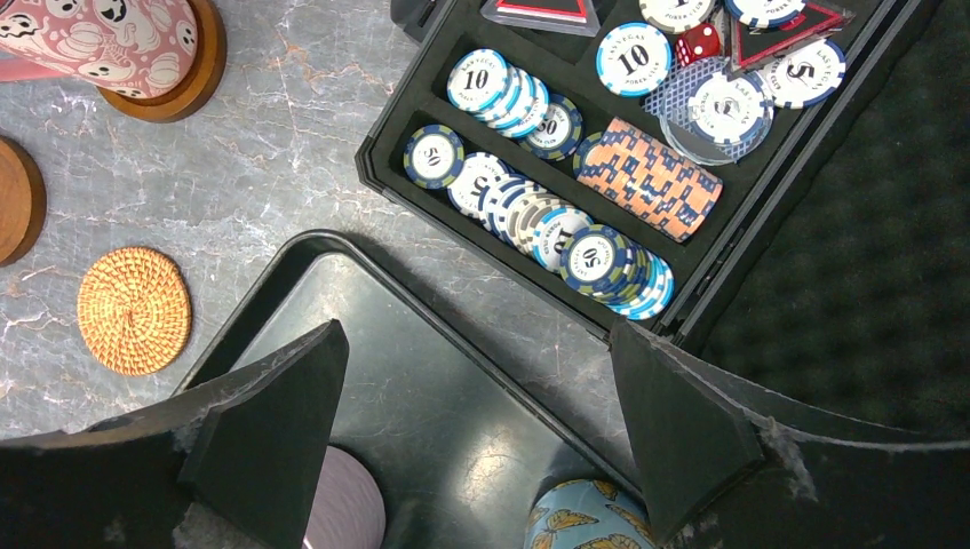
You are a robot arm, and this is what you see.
Distance from the fingertips to the tray @ (462, 448): 22.5 centimetres.
The left-right offset of the woven coaster @ (133, 296) with respect to the end effector is 26.7 centimetres to the left.
Projected onto the approach axis, the distance from the fingertips to the woven coaster @ (133, 296) comes to 14.4 centimetres.
